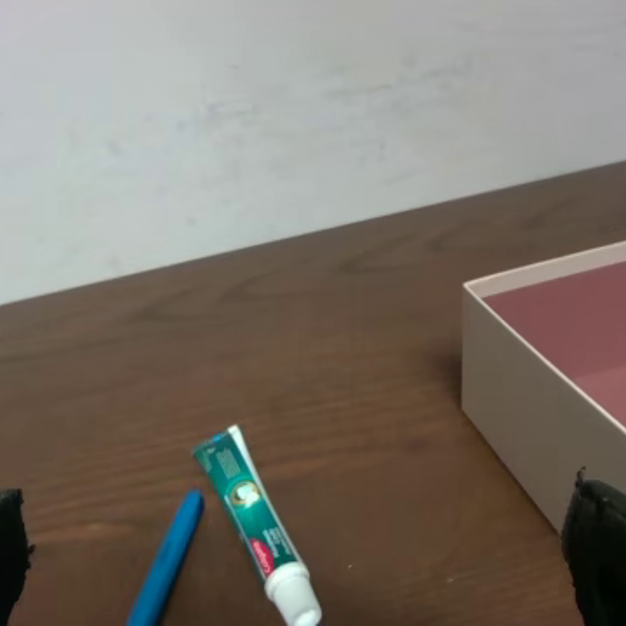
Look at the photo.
the tube at pixel (223, 458) from gripper fingertips:
245 mm
